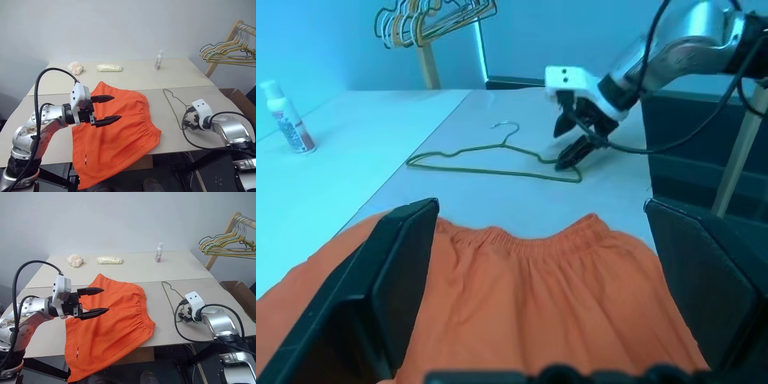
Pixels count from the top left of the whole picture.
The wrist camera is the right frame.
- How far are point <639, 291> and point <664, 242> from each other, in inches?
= 7.6
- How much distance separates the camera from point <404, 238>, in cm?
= 7.6
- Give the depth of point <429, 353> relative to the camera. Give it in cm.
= 25.1
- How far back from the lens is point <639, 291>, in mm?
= 264
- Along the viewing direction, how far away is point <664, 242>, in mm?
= 95
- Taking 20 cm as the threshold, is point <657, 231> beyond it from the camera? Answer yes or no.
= No.
